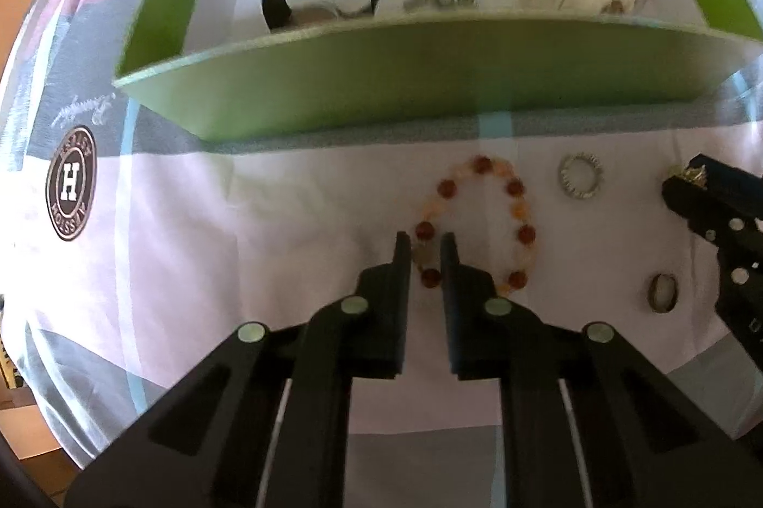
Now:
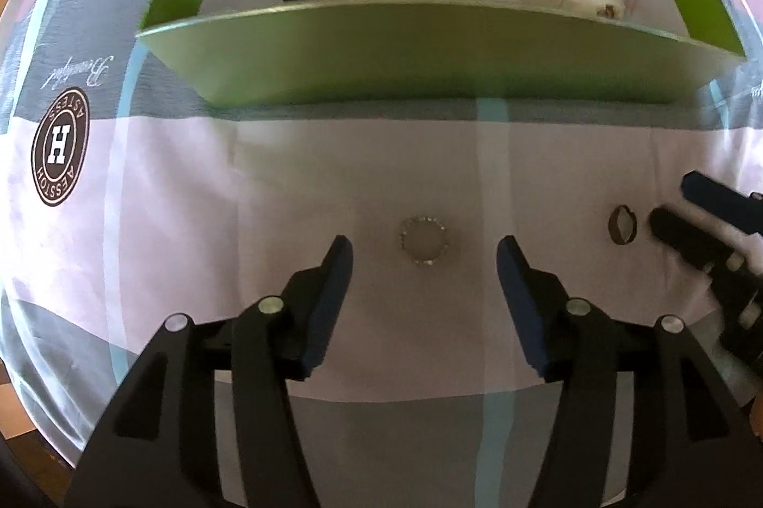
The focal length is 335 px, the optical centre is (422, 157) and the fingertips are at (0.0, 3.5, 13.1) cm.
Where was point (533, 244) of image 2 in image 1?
[549, 266]
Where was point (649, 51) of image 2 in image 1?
[661, 46]
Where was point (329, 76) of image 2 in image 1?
[320, 104]
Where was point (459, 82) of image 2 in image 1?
[459, 99]
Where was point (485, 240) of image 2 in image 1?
[493, 264]
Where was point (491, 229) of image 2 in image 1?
[499, 252]
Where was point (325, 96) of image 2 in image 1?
[319, 124]
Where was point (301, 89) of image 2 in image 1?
[292, 119]
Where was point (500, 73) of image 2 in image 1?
[501, 85]
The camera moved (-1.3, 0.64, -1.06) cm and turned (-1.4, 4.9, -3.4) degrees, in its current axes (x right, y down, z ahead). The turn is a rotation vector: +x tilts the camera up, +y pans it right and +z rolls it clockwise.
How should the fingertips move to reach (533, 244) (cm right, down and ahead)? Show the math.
Match in image 1: (549, 266)
Lens distortion: significant, but it mostly cancels in the depth
Corrected for the turn = (549, 266) rotated by (1.4, -4.9, 3.4) degrees = (510, 260)
Shift in x = 510 − 533 = -23 px
Pixels from centre = 510 − 422 = 88 px
Depth = (focal length × move right − pixels from centre × move ahead) ÷ shift = (335 × (-1.3) − 88 × (-1.06)) ÷ (-23) = (-435.5 − (-93.28)) ÷ (-23) = -342.22 ÷ (-23) = 14.9 cm
Right of the camera ≈ 5.3 cm
Down from the camera ≈ 4.1 cm
From the fingertips = (right, down, depth) − fingertips = (5.3, 4.1, 14.9) − (0.0, 3.5, 13.1) = (5.3, 0.6, 1.8) cm
Would closing now pinch that exact spot? no
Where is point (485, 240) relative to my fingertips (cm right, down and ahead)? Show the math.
Match in image 1: (493, 264)
Lens distortion: small
Corrected for the turn = (493, 264) rotated by (1.4, -4.9, 3.4) degrees = (457, 257)
Shift in x = 457 − 485 = -28 px
Pixels from centre = 457 − 422 = 35 px
Depth = (focal length × move right − pixels from centre × move ahead) ÷ shift = (335 × (-1.3) − 35 × (-1.06)) ÷ (-28) = (-435.5 − (-37.1)) ÷ (-28) = -398.4 ÷ (-28) = 14.2 cm
Right of the camera ≈ 2.8 cm
Down from the camera ≈ 3.6 cm
From the fingertips = (right, down, depth) − fingertips = (2.8, 3.6, 14.2) − (0.0, 3.5, 13.1) = (2.8, 0.1, 1.1) cm
Would closing now pinch that exact spot? maybe
